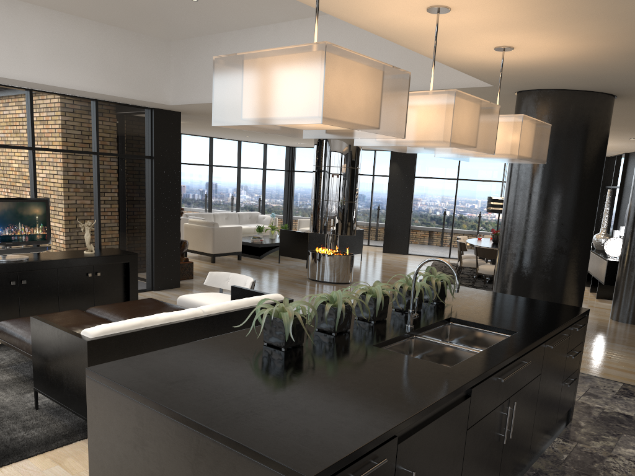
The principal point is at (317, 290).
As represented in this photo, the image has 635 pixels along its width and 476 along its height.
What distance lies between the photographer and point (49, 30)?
20.3 ft

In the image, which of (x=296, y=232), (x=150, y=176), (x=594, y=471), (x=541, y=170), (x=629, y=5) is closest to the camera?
(x=629, y=5)

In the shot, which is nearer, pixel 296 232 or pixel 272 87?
pixel 272 87

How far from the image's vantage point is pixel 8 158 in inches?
262

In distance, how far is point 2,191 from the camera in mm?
6674

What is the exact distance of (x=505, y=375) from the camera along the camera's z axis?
104 inches

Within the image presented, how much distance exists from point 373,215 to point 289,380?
46.1 feet

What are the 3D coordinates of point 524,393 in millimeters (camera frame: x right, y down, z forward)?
(1116, 555, 2955)

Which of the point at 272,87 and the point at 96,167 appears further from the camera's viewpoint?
the point at 96,167

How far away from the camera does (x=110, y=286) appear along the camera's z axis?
23.8 feet

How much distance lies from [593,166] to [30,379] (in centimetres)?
533

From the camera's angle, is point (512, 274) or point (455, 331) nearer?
point (455, 331)

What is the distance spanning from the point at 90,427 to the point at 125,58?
6.04 metres

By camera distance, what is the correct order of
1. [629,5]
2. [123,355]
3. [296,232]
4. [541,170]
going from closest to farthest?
[629,5]
[123,355]
[541,170]
[296,232]

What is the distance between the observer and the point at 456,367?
2.47 meters

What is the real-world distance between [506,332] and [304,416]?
176cm

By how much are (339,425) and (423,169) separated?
1309 cm

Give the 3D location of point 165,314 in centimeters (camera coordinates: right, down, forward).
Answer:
(-114, 18, 413)

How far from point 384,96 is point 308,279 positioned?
8.26 meters

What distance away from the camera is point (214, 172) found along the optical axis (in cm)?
1420

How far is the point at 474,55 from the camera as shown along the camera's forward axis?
369 centimetres

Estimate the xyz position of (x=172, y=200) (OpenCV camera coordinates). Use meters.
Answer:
(-2.25, -1.39, 8.49)

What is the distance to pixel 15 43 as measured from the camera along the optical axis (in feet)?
19.4
